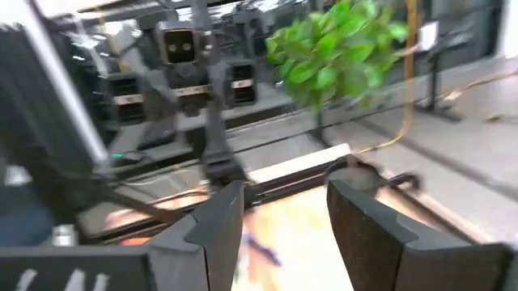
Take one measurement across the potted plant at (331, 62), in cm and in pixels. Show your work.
Actual span ≈ 21.1 cm
Edges: (286, 92), (395, 22)
Apparent span = √((395 - 286)² + (92 - 22)²) = 130 px
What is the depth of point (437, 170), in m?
2.08
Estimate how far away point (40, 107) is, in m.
2.67
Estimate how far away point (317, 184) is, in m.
0.72
